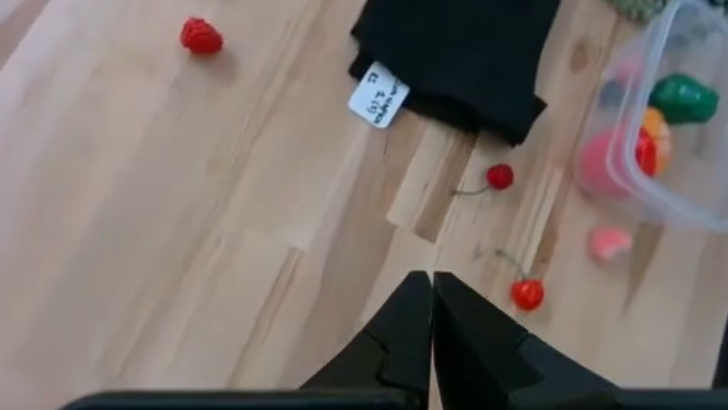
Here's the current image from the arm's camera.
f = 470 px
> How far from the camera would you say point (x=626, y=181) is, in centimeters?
~34.3 centimeters
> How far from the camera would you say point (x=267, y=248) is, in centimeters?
~33.1 centimeters
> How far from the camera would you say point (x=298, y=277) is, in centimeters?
~33.4 centimeters
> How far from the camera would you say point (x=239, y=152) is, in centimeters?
~33.5 centimeters
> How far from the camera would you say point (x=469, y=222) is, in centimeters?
~37.5 centimeters
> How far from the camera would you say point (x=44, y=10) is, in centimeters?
~31.5 centimeters
